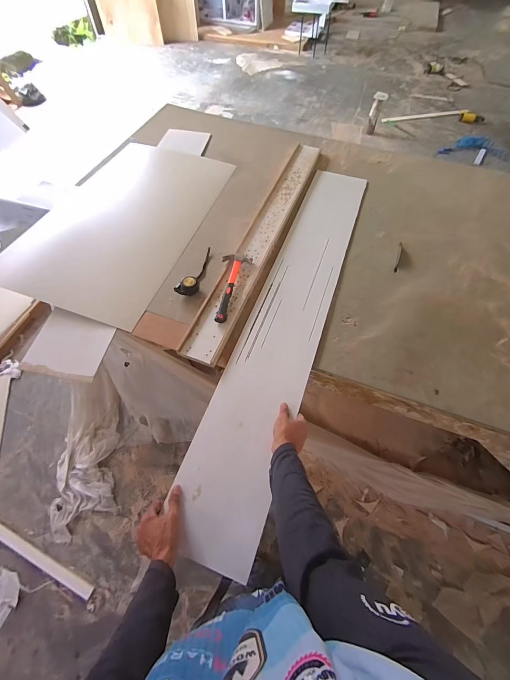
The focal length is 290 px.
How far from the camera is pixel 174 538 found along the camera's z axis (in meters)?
0.549

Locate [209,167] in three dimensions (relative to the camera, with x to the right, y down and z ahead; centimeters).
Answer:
(-19.7, -74.5, 125.1)

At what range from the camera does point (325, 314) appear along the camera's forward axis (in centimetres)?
87.5

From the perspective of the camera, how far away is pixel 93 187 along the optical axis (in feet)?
3.716

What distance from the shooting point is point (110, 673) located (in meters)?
0.378

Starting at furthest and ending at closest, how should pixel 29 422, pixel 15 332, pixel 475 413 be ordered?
pixel 15 332 > pixel 29 422 > pixel 475 413

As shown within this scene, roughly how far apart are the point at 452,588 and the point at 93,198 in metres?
2.015

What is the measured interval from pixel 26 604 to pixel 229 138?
213.3 centimetres

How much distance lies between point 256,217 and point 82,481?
4.449 feet

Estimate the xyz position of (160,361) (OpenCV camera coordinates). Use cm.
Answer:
(-42.2, 9.5, 129.2)

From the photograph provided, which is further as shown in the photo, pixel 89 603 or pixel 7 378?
pixel 7 378

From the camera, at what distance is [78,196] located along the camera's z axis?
1.080 metres

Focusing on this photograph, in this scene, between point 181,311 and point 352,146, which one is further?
point 352,146

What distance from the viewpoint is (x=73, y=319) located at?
85.3 centimetres

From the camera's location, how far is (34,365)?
2.537 feet

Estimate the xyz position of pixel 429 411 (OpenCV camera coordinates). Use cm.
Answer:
(47.3, 19.4, 78.7)

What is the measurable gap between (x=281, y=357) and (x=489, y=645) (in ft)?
4.202

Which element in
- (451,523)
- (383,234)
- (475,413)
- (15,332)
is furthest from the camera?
(15,332)

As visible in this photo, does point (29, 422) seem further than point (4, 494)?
Yes

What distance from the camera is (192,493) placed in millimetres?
635

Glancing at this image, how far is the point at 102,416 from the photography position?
1.437 metres

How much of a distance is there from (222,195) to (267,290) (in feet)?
1.742

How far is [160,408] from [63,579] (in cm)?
73.1
